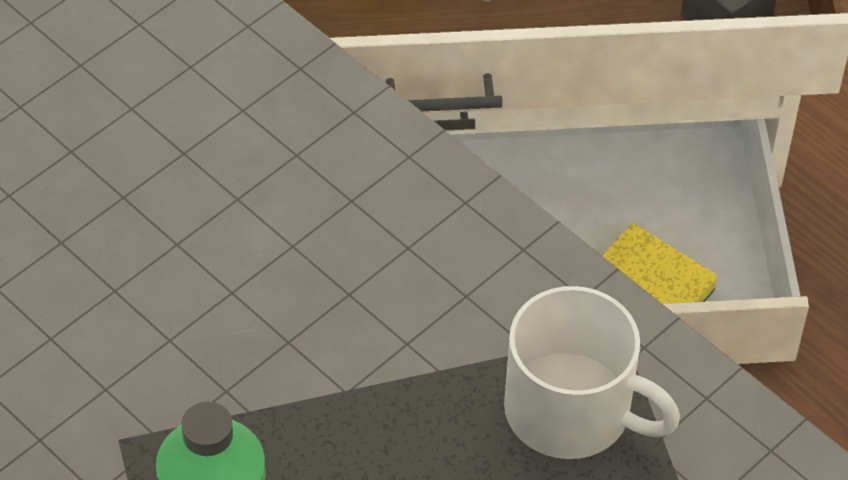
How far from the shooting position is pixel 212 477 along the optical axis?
1.523m

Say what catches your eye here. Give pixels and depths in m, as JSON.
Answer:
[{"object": "mug", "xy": [577, 358], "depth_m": 1.717}]

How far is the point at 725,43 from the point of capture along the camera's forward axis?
227.3 centimetres

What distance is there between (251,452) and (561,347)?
0.875 ft

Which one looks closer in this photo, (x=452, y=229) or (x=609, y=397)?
(x=609, y=397)

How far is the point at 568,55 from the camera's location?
226.9cm

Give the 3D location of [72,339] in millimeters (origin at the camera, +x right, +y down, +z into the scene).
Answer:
(-236, 67, 1724)

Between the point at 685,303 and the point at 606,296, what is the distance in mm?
872

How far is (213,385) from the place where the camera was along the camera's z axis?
5.592 feet

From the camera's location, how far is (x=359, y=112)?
6.051 feet

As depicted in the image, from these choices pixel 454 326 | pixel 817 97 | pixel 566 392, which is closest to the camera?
pixel 566 392

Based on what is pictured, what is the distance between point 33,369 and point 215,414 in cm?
23.7

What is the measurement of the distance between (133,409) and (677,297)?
1.021m

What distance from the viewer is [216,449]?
4.957 feet

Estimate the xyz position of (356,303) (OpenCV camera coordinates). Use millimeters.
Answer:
(-46, 43, 1746)

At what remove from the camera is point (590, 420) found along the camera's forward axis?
5.381 feet

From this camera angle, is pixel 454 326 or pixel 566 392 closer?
pixel 566 392

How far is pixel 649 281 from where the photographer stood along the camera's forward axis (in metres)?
2.619
